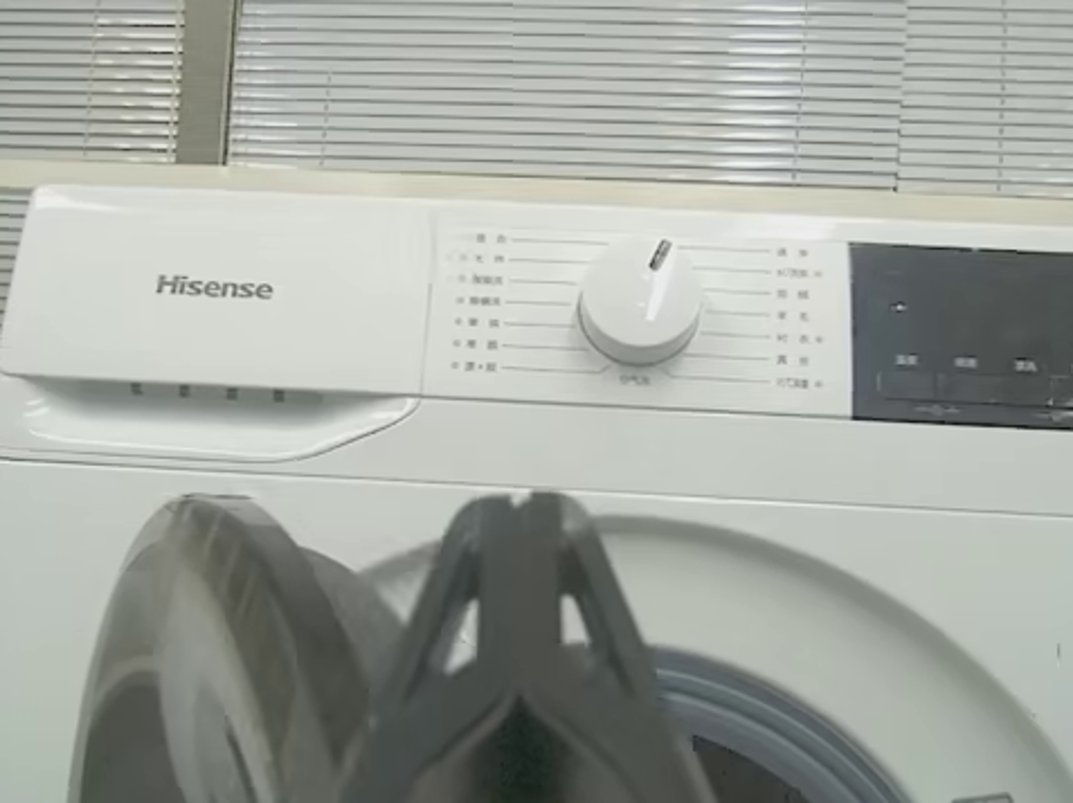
Judging by the image, how wide do you think the round knob is? 5.2 cm
Please report the distance between the lens and the round knob. 47.5 cm
